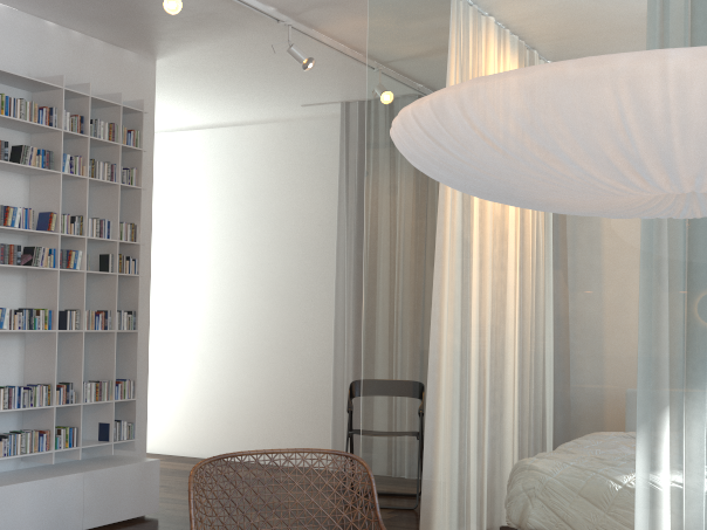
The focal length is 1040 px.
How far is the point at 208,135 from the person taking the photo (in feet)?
28.5

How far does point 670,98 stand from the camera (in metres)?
1.90

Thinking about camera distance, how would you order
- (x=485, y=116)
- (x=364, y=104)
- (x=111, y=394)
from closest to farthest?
(x=485, y=116) → (x=111, y=394) → (x=364, y=104)

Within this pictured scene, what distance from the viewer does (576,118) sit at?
6.59 ft

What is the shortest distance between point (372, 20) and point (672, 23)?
1206 mm

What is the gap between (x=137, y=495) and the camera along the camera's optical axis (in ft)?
19.1

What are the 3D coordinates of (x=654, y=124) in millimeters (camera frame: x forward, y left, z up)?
(1958, -565, 263)

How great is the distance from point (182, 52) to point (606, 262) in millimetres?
3499

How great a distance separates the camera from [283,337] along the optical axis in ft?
27.0

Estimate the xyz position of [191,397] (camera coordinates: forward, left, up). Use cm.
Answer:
(862, 136, -111)

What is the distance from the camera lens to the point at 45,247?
217 inches

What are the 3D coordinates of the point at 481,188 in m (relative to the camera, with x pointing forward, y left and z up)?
(2.53, -0.31, 0.18)

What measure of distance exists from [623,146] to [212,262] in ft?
22.2

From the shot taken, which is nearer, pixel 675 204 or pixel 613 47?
pixel 675 204

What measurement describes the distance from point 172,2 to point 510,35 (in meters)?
1.54

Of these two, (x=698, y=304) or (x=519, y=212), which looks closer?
(x=698, y=304)

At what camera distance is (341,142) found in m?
7.69

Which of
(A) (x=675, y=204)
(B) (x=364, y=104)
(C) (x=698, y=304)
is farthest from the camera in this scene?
(B) (x=364, y=104)

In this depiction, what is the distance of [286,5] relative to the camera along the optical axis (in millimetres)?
5401

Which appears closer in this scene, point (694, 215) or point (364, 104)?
point (694, 215)

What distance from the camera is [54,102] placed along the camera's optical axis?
5542 mm

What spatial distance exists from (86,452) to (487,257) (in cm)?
302

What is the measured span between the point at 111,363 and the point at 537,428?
2.87 meters
